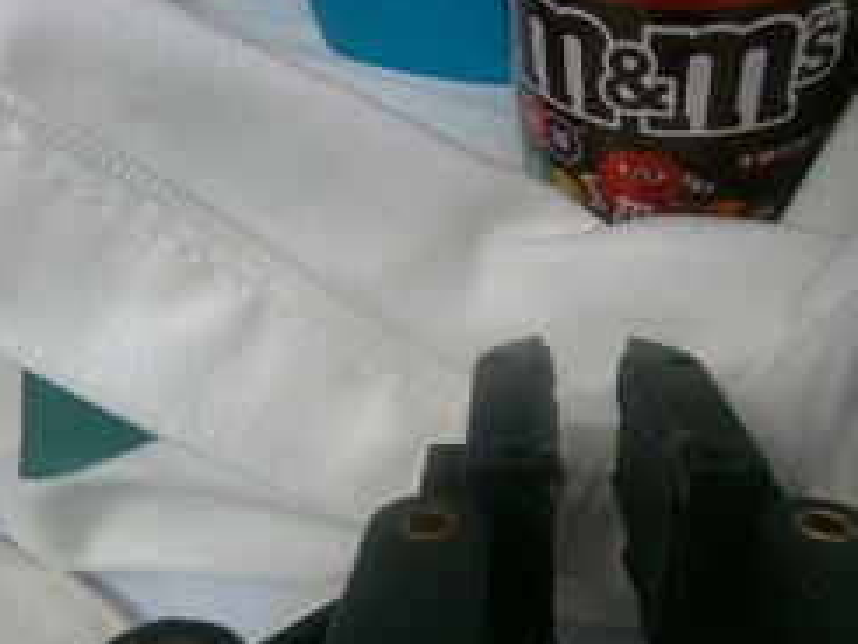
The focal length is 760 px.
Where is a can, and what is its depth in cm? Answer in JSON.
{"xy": [691, 54], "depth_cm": 10.6}
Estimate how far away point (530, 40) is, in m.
0.118
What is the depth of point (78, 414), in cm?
11.2
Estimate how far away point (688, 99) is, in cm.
11.2
